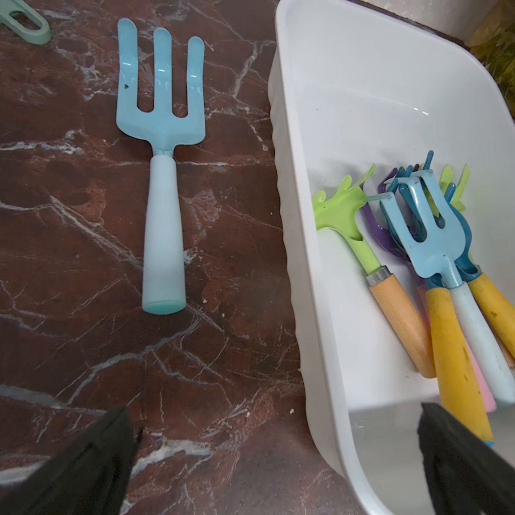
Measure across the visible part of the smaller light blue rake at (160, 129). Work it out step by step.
Physical span ~ 20.6 cm
Edge pixels: (160, 27), (160, 314)
Apparent span = 314 - 27 = 287 px
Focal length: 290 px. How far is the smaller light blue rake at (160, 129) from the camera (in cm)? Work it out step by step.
Depth = focal length * physical span / apparent span = 290 * 20.6 / 287 = 20.8 cm
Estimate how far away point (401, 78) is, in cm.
31.5
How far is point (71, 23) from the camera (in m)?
0.233
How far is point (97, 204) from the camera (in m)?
0.195
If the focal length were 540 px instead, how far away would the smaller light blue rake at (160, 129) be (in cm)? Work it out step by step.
Depth = focal length * physical span / apparent span = 540 * 20.6 / 287 = 38.8 cm
